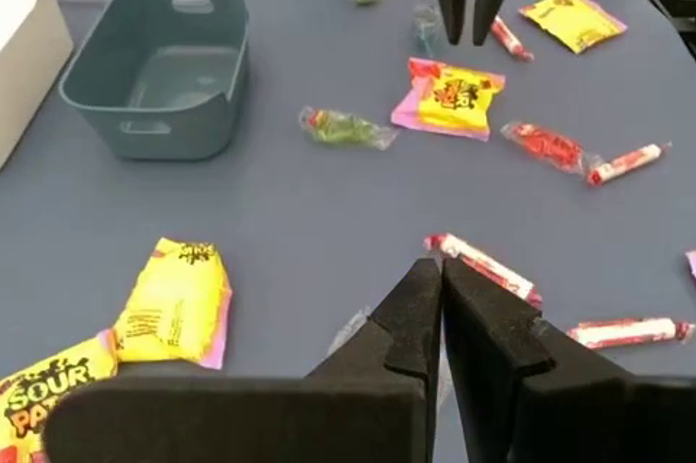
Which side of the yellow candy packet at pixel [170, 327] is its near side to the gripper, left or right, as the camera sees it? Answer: right
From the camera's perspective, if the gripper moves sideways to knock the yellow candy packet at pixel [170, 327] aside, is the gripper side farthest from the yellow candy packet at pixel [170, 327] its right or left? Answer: right
